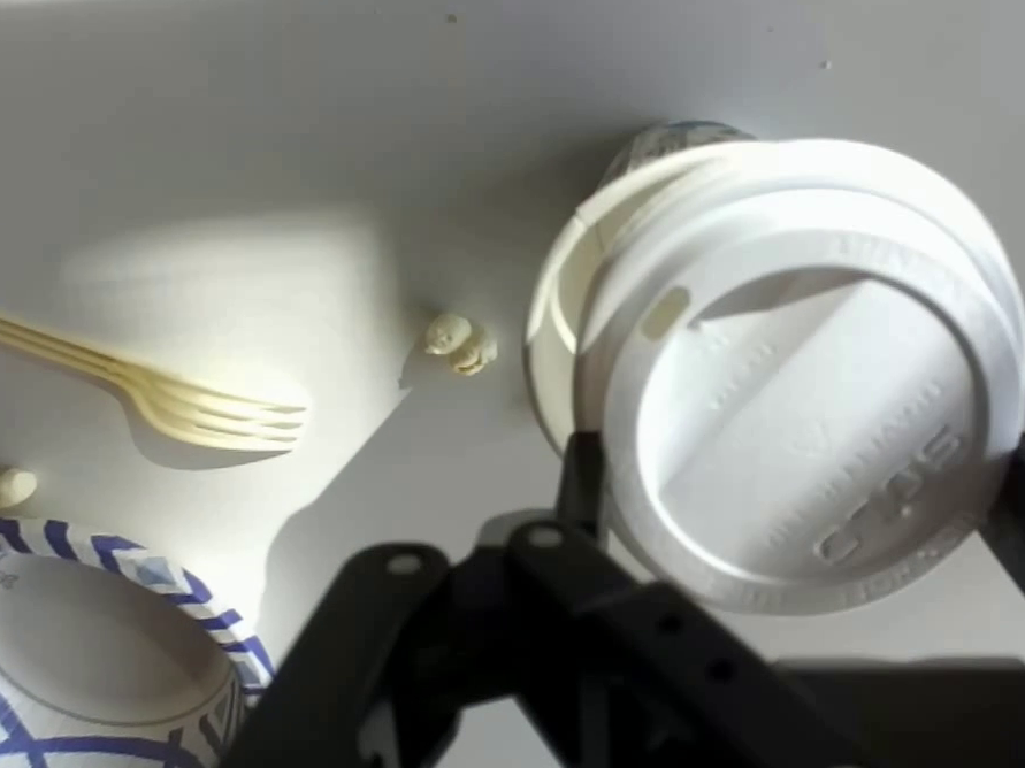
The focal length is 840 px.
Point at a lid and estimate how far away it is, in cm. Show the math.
Location: (802, 360)
Edge pixels: (585, 322), (1003, 471)
Apparent size = √((1003 - 585)² + (471 - 322)²) = 444 px
Actual size ≈ 8.1 cm
Depth = focal length × actual size / apparent size = 840 × 8.1 / 444 = 15.3 cm
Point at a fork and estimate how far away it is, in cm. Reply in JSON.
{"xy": [209, 417], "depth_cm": 29.4}
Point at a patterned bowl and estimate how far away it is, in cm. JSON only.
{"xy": [82, 676], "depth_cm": 35.5}
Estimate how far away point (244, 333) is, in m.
0.29
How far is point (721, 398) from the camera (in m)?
0.15
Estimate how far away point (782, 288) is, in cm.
14.6
